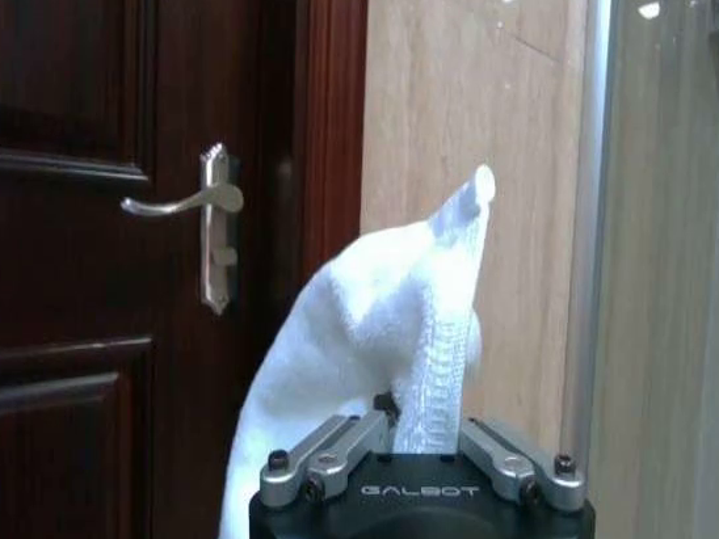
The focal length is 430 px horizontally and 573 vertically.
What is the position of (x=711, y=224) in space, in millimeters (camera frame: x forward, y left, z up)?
(1186, -1027, 97)

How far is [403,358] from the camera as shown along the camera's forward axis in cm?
17.8

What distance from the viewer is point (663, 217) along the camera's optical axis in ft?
3.28

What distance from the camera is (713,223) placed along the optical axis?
1192mm

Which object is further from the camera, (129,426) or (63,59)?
(129,426)

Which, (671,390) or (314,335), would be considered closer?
(314,335)

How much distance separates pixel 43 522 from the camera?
17.34 inches

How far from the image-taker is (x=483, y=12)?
589mm

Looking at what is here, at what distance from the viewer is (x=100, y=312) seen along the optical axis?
0.45m

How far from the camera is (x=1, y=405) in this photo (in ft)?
1.36

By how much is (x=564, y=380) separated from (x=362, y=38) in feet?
1.93

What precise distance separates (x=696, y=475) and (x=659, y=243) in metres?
0.63

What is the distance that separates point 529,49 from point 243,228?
47.9cm

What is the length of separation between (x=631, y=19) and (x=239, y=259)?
32.09 inches

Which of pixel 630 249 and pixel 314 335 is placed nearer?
pixel 314 335

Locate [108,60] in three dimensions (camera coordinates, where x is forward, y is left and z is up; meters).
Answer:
(0.436, 0.247, 0.154)

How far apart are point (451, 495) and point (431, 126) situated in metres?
0.47

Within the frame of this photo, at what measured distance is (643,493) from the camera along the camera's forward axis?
3.429 feet

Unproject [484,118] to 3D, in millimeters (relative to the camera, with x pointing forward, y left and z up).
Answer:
(606, -180, 163)

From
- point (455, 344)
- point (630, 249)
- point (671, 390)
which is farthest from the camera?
point (671, 390)

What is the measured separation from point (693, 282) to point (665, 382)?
0.24 meters

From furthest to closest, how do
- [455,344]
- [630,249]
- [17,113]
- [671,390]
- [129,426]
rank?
1. [671,390]
2. [630,249]
3. [129,426]
4. [17,113]
5. [455,344]

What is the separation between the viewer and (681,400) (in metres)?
1.15
